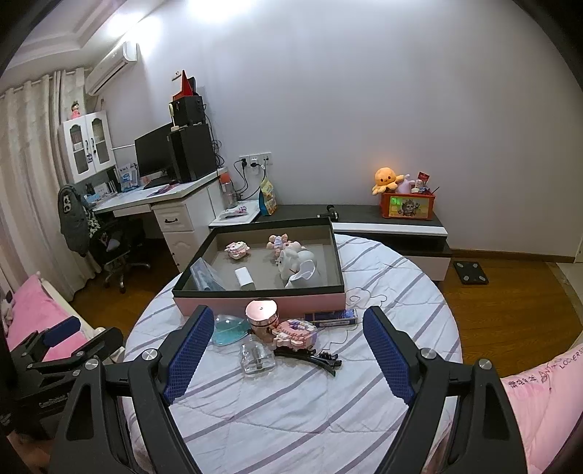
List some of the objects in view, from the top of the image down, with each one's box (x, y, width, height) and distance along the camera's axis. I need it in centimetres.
- black computer monitor: [134, 123, 38, 53], 145.7 cm
- orange octopus plush: [372, 167, 33, 28], 116.4 cm
- pink black open box: [173, 218, 172, 101], 50.9 cm
- white plush toy: [276, 242, 40, 41], 38.5 cm
- black bathroom scale: [453, 261, 36, 24], 122.6 cm
- white small box: [235, 267, 21, 23], 36.9 cm
- pink lidded jar: [246, 299, 33, 44], 29.0 cm
- teal transparent container: [212, 315, 39, 31], 32.0 cm
- clear glass bottle: [241, 337, 34, 38], 27.6 cm
- black hair clip: [274, 346, 68, 30], 25.5 cm

